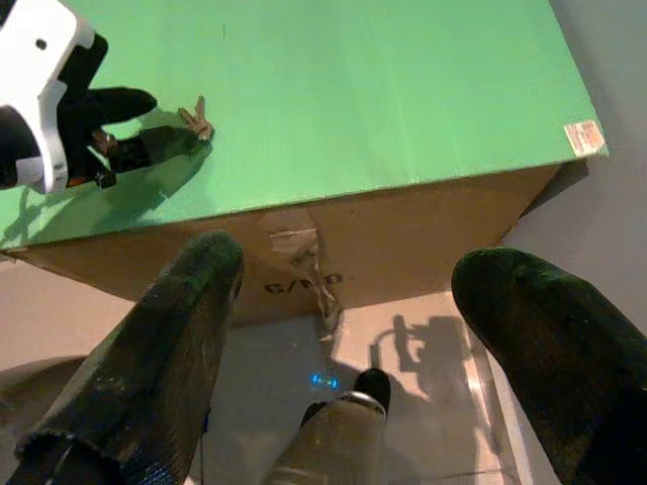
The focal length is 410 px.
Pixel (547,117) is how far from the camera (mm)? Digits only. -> 319
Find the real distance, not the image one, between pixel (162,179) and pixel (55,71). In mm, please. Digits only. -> 135
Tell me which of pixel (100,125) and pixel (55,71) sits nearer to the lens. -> pixel (55,71)
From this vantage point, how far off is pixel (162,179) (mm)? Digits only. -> 340
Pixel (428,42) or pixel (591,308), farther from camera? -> pixel (428,42)
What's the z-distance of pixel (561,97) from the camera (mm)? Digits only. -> 322
